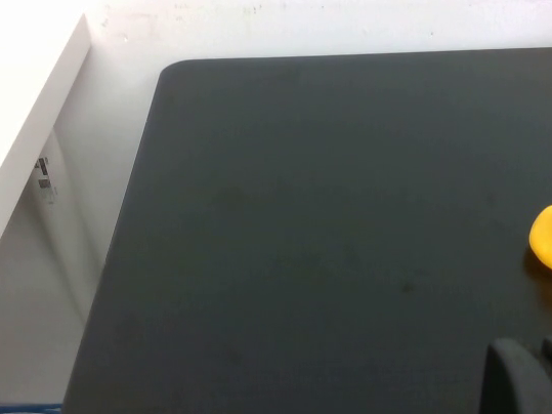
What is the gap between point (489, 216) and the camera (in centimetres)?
47.7

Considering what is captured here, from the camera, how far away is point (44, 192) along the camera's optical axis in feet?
2.46

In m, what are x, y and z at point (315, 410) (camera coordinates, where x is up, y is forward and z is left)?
(-0.115, 0.350, -0.023)

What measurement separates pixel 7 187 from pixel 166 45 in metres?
0.28

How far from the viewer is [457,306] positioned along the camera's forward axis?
40.6cm

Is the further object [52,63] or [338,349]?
[52,63]

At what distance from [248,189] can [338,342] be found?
17.2cm

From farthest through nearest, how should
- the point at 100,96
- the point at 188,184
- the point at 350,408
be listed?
the point at 100,96
the point at 188,184
the point at 350,408

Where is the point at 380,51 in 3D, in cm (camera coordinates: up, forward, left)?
(17.5, 70.6, -11.8)

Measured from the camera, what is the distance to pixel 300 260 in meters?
0.45

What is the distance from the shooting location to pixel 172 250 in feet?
1.50

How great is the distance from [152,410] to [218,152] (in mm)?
261

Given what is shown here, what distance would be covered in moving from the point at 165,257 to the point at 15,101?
0.713 ft

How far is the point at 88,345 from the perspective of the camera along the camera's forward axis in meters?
0.39

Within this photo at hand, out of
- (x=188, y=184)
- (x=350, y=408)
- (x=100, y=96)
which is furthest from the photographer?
(x=100, y=96)

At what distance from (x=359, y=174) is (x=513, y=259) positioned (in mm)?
145

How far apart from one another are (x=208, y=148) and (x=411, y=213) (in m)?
0.19

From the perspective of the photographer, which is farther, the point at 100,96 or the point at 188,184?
the point at 100,96

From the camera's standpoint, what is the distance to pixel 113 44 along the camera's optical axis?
2.277ft

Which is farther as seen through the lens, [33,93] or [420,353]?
[33,93]

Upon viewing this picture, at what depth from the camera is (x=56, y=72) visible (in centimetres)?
60.7

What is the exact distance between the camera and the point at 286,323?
1.313 feet

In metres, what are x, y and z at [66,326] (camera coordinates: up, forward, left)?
(-0.185, 0.973, 0.323)
